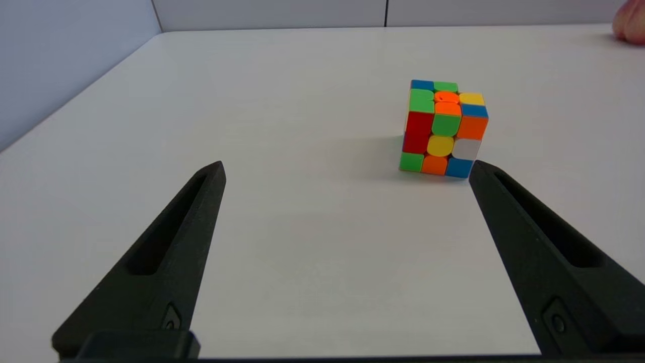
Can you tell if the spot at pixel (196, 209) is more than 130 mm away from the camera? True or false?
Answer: false
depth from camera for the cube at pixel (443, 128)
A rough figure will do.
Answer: Looks like 235 mm.
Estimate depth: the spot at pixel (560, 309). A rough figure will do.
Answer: 73 mm.
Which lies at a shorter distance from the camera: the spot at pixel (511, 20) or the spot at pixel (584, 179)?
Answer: The closer one is the spot at pixel (584, 179).
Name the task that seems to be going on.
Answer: Reaching to grasp a puzzle cube
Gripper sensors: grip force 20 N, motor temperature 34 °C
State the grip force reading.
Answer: 20 N
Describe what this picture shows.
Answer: A scrambled puzzle cube with colourful squares sits on a plain white surface between two dark gripper fingers, with part of a reddish object at the top right edge.
